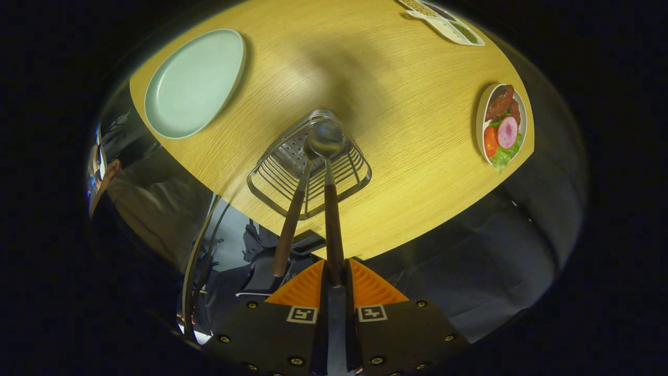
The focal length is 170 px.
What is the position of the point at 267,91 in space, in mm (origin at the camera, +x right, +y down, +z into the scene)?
(-87, -146, 160)

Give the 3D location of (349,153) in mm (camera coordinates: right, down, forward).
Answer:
(15, -63, 224)

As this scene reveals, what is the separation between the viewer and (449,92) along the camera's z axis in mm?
165

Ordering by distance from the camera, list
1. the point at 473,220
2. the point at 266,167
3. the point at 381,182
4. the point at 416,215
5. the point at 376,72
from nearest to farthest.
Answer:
the point at 376,72, the point at 266,167, the point at 381,182, the point at 416,215, the point at 473,220

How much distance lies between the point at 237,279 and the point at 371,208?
2.064m

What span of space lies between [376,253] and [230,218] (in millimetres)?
1197

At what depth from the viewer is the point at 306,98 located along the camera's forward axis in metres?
0.175

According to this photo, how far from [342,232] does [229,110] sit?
327 millimetres

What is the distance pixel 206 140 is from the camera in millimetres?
189

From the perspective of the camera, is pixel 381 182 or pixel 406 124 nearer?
pixel 406 124

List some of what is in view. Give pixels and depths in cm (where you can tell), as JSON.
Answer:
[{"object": "wire cutlery holder", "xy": [315, 171]}, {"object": "fork", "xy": [289, 224]}, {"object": "round wooden table", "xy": [396, 104], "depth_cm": 18.6}, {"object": "divided tray", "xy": [443, 21]}, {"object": "pale green plate", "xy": [192, 83]}]

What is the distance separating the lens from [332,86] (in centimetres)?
16.7

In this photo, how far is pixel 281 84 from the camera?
157 millimetres

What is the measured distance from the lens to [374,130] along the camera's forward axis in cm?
21.2

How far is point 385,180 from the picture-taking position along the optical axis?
0.271m

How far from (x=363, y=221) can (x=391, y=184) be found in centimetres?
10.7

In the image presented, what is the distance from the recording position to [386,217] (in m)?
0.334

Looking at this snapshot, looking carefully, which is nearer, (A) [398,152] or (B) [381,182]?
(A) [398,152]
